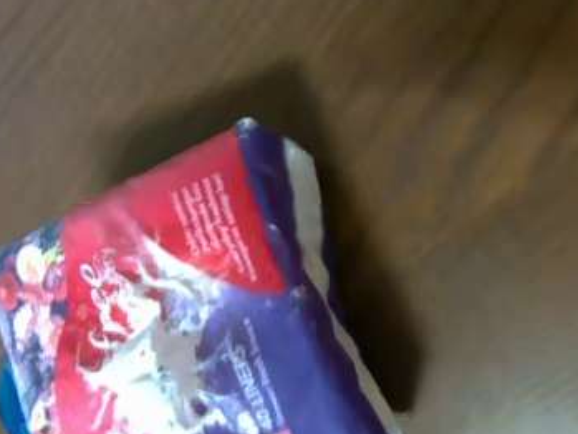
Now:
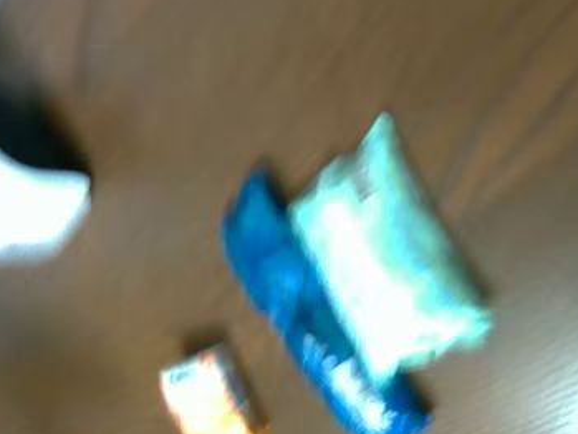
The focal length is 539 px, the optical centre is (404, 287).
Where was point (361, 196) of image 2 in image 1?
hidden
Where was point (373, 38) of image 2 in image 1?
hidden
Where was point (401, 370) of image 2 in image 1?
out of view
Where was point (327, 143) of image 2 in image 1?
hidden
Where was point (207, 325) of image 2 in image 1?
out of view
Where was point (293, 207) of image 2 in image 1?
hidden
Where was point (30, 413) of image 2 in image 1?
out of view
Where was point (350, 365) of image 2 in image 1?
out of view
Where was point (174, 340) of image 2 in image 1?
out of view
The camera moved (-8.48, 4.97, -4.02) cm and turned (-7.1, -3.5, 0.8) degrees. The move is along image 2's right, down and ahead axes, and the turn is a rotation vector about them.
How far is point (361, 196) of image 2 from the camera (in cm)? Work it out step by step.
In image 1: hidden, so can't triangulate
Depth ≈ 29.5 cm
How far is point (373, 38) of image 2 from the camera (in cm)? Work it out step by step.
In image 1: hidden, so can't triangulate
Depth ≈ 29.4 cm
